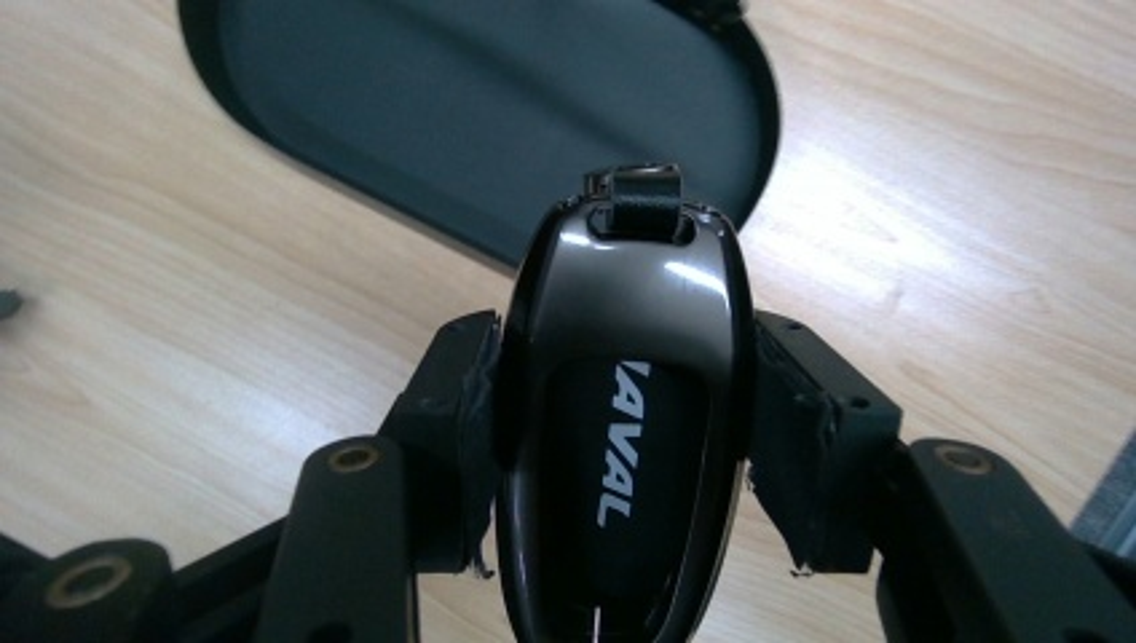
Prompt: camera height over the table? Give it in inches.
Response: 12 inches

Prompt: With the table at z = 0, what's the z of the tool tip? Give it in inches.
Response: 8 inches

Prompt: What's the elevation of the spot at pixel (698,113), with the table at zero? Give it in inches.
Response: 0 inches

